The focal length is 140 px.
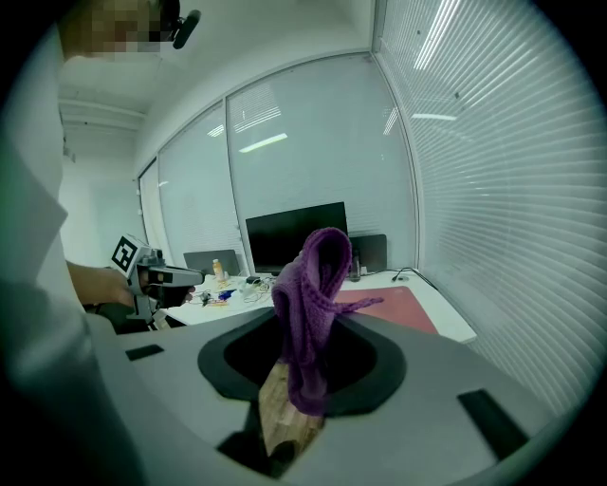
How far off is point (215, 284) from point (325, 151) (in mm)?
1268

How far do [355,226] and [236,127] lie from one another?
1188 mm

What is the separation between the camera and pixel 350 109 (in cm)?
71.2

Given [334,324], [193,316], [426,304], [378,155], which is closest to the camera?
[334,324]

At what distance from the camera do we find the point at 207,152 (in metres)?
1.020

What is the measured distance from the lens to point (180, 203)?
121.8 centimetres

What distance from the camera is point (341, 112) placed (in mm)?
729

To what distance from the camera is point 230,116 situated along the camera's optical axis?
2.968 feet

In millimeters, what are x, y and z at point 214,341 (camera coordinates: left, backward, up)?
(42, -51, -47)

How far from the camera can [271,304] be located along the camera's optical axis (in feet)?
2.339

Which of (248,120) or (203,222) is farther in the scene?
(203,222)

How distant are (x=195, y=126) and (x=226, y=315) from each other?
171.8cm

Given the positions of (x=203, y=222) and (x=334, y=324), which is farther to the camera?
(x=203, y=222)

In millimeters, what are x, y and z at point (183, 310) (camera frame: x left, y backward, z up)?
(746, -670, -439)

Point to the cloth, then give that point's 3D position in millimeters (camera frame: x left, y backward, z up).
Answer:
[311,308], at (-4, -75, -39)

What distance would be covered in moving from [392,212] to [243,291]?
1.032m

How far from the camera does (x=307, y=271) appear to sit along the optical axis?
7.8 cm

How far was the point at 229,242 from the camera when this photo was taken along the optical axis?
3.658ft
